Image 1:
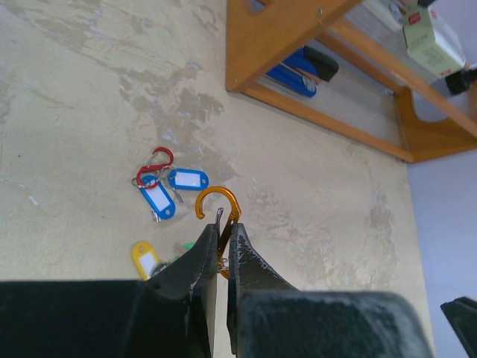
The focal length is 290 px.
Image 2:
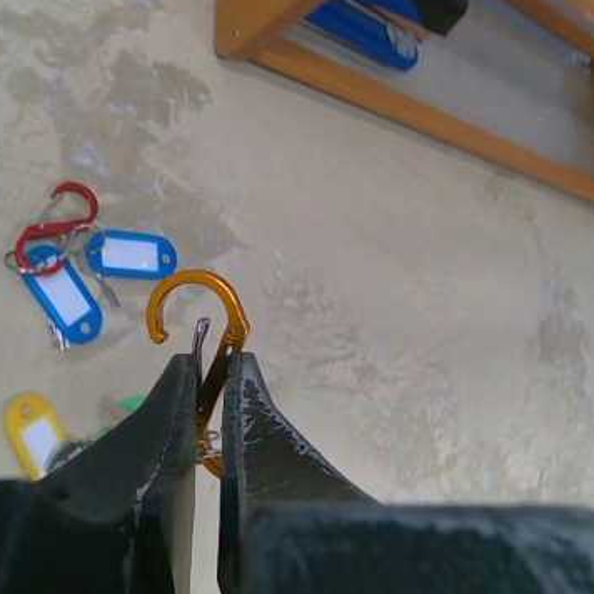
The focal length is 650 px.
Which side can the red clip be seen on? left
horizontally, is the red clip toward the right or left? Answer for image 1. left
